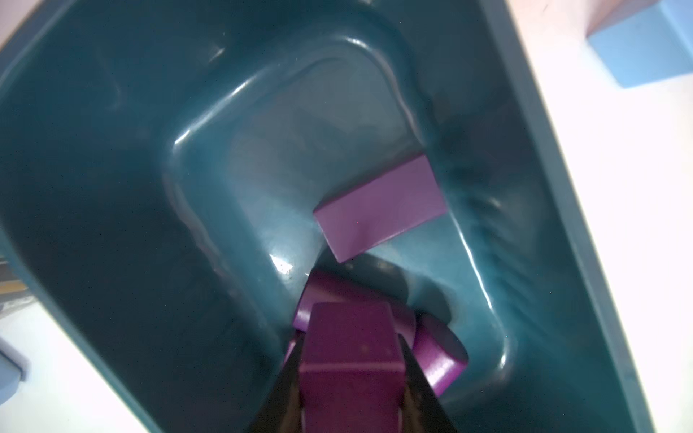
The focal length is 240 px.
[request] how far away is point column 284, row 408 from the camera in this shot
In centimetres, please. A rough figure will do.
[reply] Roughly 6 cm from the viewpoint.
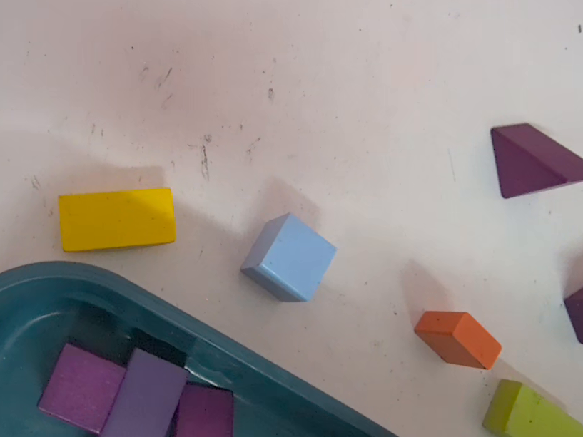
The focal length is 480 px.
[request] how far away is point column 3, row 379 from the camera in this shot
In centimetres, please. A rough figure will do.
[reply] Roughly 19 cm from the viewpoint.
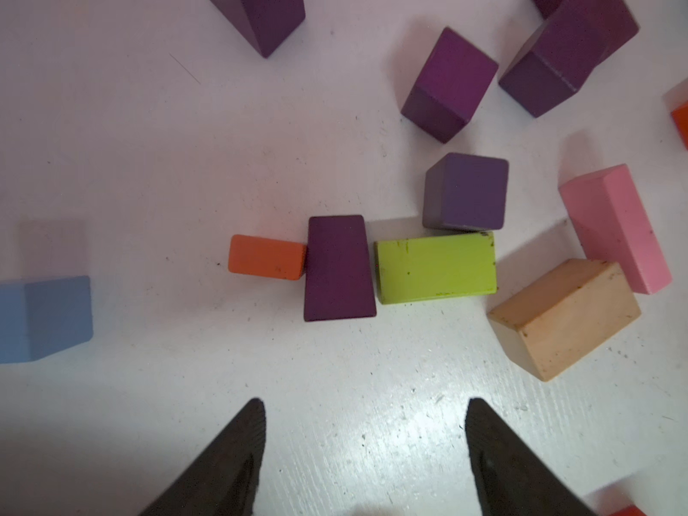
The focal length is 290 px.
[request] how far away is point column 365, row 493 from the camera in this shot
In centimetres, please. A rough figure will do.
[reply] Roughly 16 cm from the viewpoint.
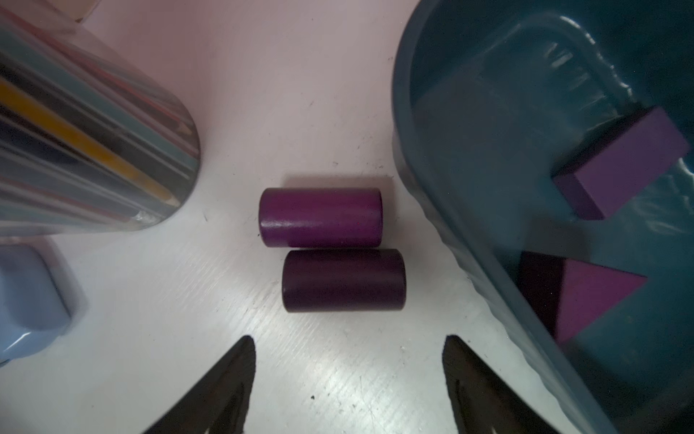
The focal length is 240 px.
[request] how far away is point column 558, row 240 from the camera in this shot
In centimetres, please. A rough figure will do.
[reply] Roughly 14 cm from the viewpoint.
